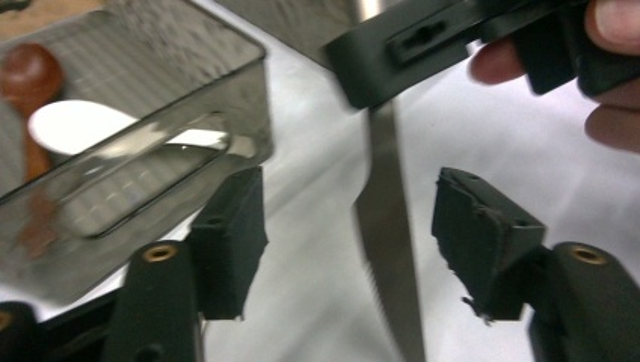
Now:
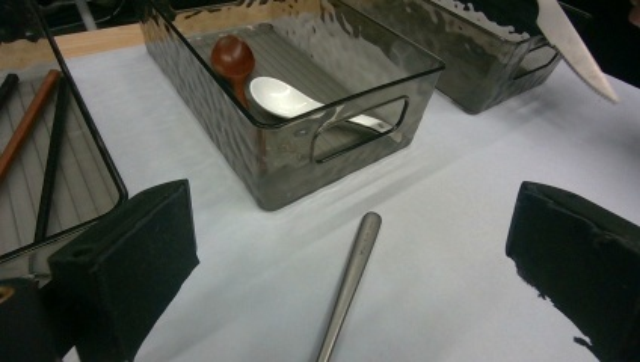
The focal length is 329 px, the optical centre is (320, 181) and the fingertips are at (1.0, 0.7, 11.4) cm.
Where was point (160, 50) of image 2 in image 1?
out of view
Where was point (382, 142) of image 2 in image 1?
[225, 162]
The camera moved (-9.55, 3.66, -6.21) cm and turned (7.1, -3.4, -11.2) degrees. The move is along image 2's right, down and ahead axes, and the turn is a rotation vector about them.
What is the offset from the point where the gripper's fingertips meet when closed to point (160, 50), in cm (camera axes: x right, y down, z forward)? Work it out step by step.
In image 1: out of view, so can't triangulate
Depth ≈ 28.9 cm
Right of the camera ≈ -14.1 cm
Down from the camera ≈ -11.7 cm
Offset = (right, down, depth) − fingertips = (-14.1, -11.7, 28.9) − (1.0, 0.7, 11.4) = (-15.1, -12.4, 17.5) cm
Would the fingertips close on that exact spot? no
